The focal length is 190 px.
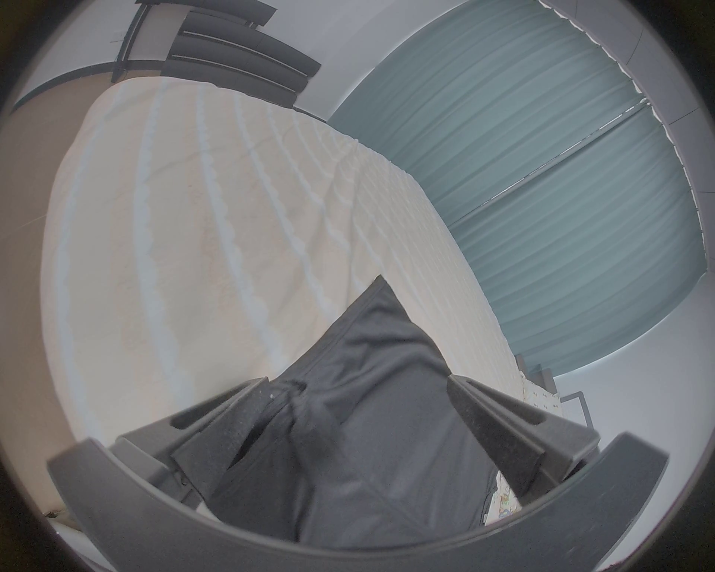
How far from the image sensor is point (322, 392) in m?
0.155

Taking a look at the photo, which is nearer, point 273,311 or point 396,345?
point 273,311

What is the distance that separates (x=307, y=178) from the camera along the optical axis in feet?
1.004

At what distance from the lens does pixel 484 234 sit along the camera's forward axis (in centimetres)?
128.3

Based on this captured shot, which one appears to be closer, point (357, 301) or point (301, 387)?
point (301, 387)

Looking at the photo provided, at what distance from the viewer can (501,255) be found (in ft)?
4.114

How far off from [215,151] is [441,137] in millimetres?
1711

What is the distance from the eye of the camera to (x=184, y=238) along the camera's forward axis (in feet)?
0.432

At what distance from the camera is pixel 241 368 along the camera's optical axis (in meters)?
0.128

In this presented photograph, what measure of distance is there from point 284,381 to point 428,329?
0.949 feet

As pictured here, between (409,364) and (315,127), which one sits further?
(315,127)

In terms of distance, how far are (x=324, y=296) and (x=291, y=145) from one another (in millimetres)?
325

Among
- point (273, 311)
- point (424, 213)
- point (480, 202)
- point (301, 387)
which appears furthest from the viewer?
point (480, 202)

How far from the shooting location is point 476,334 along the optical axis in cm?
59.9

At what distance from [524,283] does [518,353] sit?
2.145ft

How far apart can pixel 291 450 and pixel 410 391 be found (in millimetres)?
177

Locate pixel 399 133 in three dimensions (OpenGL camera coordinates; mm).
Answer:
(379, 1348, -1424)

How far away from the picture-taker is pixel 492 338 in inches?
30.76

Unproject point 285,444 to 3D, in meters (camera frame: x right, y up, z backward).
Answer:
(-0.053, -0.117, -0.114)

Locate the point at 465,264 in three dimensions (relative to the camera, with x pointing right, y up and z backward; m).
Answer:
(0.627, 0.123, -1.023)

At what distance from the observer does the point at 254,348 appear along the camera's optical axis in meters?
0.142

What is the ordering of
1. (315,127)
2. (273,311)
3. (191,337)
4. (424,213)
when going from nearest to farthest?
(191,337)
(273,311)
(315,127)
(424,213)

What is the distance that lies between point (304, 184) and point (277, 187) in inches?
2.44
